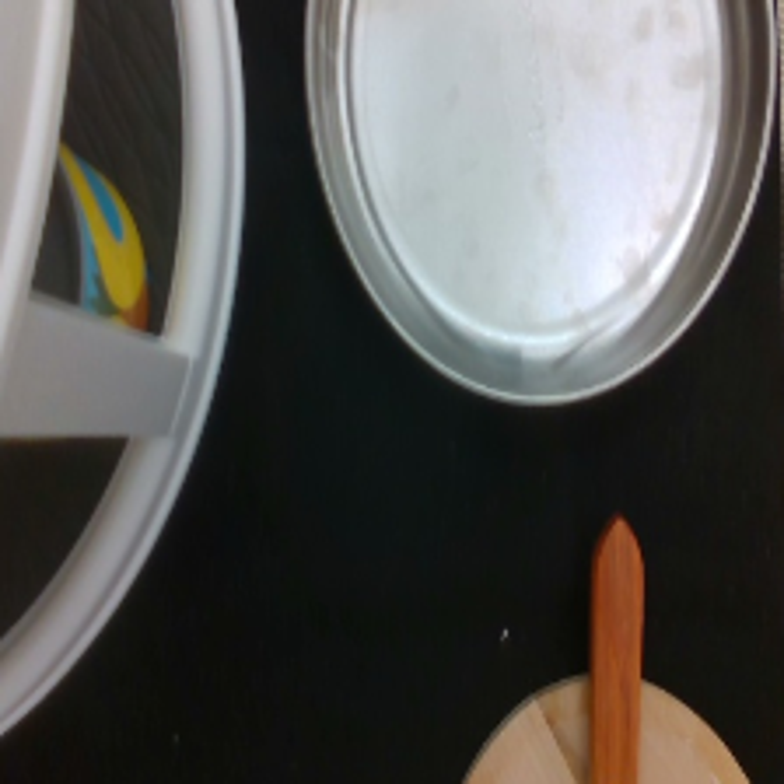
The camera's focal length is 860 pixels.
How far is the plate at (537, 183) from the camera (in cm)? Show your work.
True span ≈ 15.0 cm
Edges: (330, 203), (750, 203)
Span in the image = 750 - 330 = 420 px
Depth = focal length · true span / span in the image = 860 · 15.0 / 420 = 30.7 cm
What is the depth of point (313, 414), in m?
0.31
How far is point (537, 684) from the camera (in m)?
0.31
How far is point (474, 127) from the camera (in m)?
0.32
